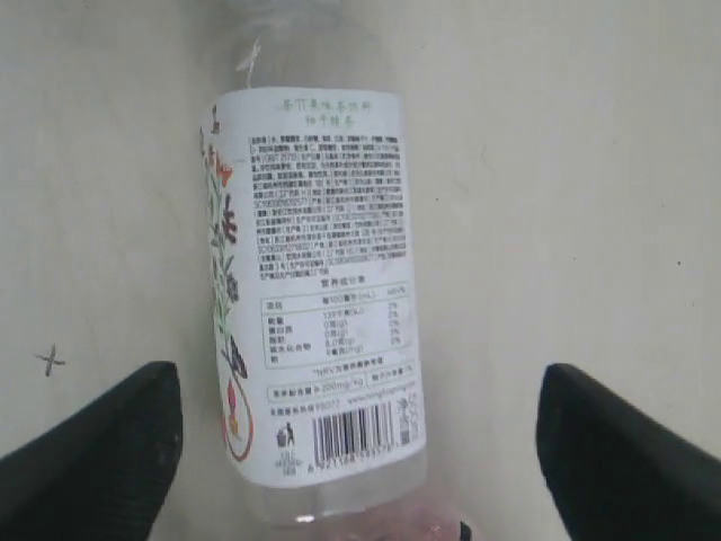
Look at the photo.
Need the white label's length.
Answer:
I'd guess 0.108 m.
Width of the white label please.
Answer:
Around 0.060 m, I'd say.
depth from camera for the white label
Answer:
Looks like 0.153 m.
